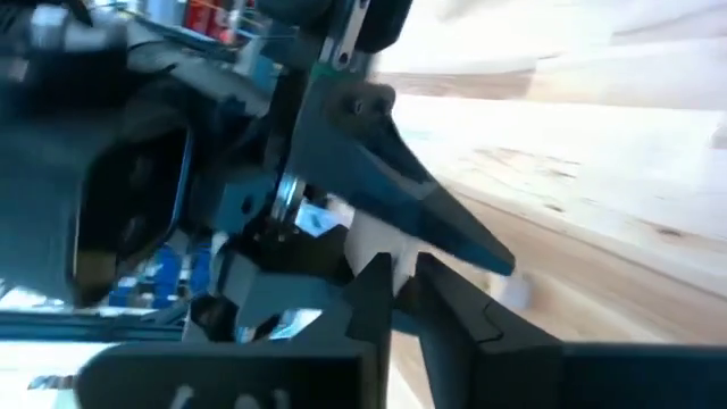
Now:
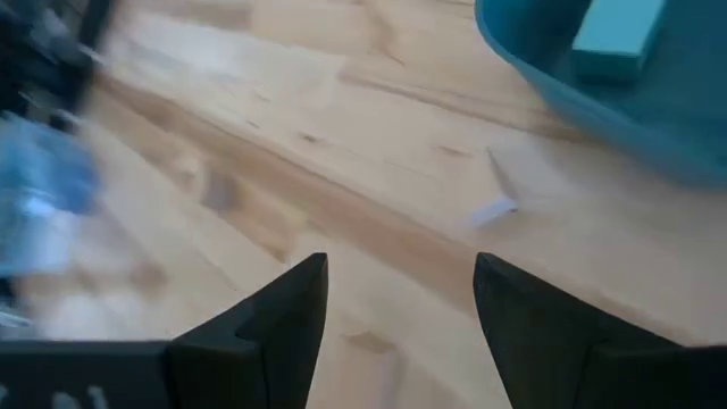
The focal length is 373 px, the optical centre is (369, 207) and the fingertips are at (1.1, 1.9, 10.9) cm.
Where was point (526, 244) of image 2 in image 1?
out of view
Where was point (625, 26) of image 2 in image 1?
out of view
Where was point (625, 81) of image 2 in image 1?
out of view
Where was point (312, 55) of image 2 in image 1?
[653, 113]
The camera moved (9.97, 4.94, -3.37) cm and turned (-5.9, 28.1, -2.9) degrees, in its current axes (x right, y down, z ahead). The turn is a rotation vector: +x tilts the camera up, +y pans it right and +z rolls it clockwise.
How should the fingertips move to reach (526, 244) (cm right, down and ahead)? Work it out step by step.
In image 1: out of view, so can't triangulate
Depth ~ 20.4 cm
Right of the camera = (x - centre x) * depth / focal length = (526 - 369) * 20.4 / 373 = 8.6 cm
Down from the camera = (y - centre y) * depth / focal length = (244 - 207) * 20.4 / 373 = 2.0 cm
From the fingertips = (right, down, depth) - fingertips = (8.6, 2.0, 20.4) - (1.1, 1.9, 10.9) = (7.5, 0.1, 9.5) cm
Is that point where the fingertips would close? no
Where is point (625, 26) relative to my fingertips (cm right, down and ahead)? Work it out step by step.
In image 1: out of view, so can't triangulate
Depth ~ 16.7 cm
Right of the camera ~ 11.6 cm
Down from the camera ~ -8.2 cm
From the fingertips = (right, down, depth) - fingertips = (11.6, -8.2, 16.7) - (1.1, 1.9, 10.9) = (10.5, -10.1, 5.8) cm
Is that point where the fingertips would close? no
